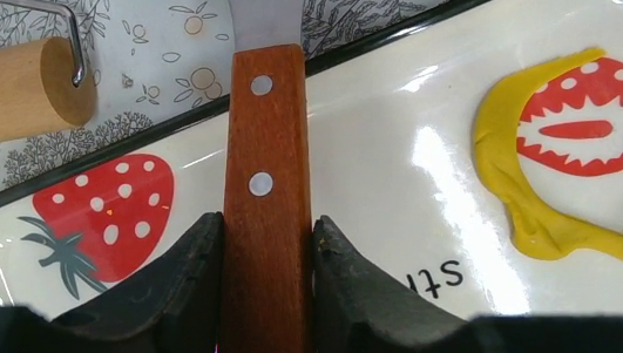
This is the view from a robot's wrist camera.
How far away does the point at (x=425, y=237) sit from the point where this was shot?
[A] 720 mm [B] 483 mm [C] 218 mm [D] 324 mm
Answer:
[C] 218 mm
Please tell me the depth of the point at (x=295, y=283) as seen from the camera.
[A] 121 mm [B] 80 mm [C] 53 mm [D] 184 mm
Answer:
[A] 121 mm
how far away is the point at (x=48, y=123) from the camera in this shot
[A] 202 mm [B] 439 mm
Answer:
[A] 202 mm
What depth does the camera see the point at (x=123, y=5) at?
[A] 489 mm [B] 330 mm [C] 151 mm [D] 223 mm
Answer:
[D] 223 mm
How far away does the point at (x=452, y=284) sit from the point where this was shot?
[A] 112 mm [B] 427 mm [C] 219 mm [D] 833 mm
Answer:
[C] 219 mm
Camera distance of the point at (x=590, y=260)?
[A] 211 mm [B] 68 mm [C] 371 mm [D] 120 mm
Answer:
[A] 211 mm
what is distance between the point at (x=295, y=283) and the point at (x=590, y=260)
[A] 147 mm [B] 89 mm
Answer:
[A] 147 mm
